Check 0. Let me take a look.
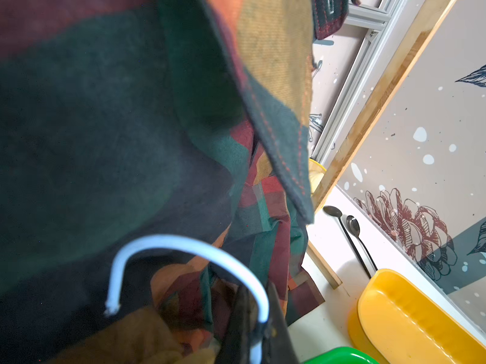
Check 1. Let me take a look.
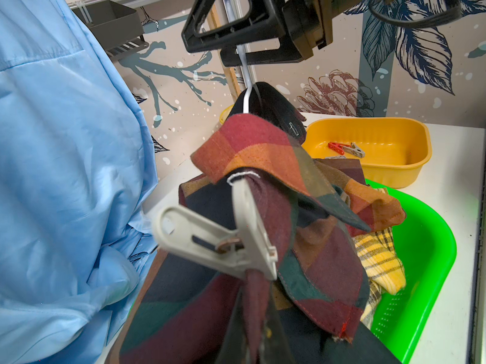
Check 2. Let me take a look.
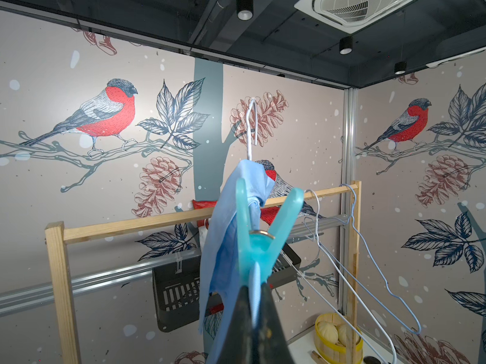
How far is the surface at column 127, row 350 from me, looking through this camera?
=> 0.572 m
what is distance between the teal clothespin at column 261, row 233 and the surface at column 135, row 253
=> 0.572 m
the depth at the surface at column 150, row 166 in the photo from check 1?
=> 0.455 m
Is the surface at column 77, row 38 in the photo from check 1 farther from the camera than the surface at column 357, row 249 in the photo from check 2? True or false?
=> False
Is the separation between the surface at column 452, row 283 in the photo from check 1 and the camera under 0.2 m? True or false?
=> False
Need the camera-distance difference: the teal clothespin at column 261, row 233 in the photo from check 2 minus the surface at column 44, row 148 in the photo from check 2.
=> -0.354 m
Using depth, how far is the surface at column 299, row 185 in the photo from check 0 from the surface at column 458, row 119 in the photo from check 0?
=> 0.600 m
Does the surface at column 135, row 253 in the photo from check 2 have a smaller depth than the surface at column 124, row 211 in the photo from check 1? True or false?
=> False
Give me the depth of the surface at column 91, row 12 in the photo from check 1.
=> 0.441 m
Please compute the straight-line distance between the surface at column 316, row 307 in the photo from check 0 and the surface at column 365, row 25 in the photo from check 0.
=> 0.605 m
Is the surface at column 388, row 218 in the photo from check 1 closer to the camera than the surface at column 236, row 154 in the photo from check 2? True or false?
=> True
